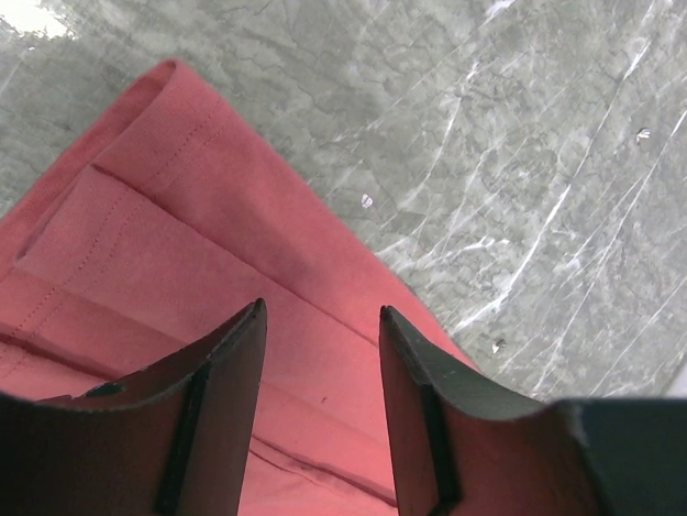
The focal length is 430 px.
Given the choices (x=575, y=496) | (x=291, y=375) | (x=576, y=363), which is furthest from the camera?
(x=576, y=363)

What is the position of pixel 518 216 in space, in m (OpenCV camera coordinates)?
(0.115, -0.027, 0.284)

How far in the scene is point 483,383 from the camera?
0.082m

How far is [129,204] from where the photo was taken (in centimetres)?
14.8

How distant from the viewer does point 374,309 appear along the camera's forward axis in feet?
0.781

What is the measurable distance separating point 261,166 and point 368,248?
0.080 m

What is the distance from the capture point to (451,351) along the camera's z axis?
0.283 meters

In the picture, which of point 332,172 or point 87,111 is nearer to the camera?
point 87,111

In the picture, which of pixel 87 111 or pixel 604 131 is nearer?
pixel 87 111

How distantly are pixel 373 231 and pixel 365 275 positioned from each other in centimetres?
2.3

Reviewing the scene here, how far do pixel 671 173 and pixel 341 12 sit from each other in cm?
35.4

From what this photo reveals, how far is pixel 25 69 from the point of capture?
5.17 inches

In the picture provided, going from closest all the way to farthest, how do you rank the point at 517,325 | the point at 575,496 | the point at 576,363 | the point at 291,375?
the point at 575,496, the point at 291,375, the point at 517,325, the point at 576,363

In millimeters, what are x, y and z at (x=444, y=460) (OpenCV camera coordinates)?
(14, 28, 60)

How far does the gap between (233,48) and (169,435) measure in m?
0.142

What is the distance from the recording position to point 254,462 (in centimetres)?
22.7

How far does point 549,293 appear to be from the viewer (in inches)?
13.29

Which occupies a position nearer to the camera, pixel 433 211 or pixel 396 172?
pixel 396 172

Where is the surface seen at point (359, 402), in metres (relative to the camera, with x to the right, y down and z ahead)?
(0.010, 0.088, 0.262)

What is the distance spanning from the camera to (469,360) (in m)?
0.306

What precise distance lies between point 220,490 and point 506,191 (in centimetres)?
23.6

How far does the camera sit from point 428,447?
0.067 metres
